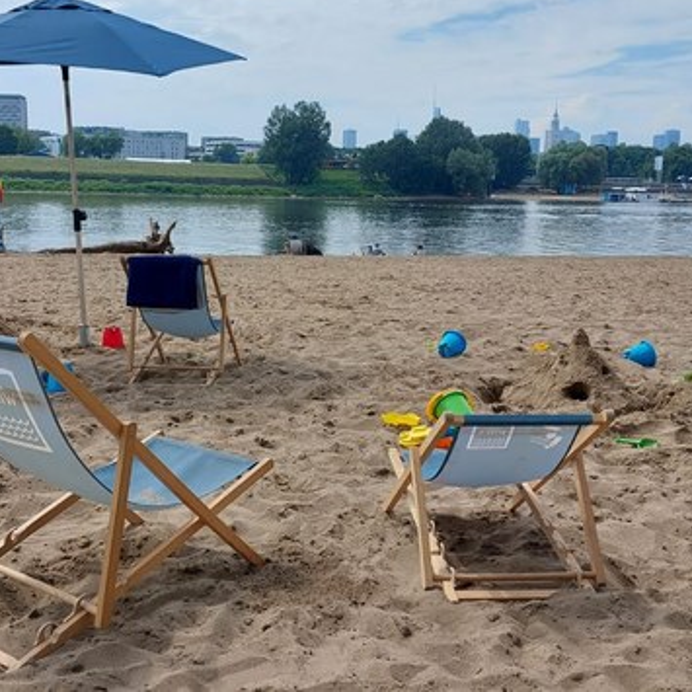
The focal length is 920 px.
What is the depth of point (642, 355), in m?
6.133
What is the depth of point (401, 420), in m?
4.570
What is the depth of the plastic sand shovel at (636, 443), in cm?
432.8
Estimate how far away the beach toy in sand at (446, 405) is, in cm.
430.9
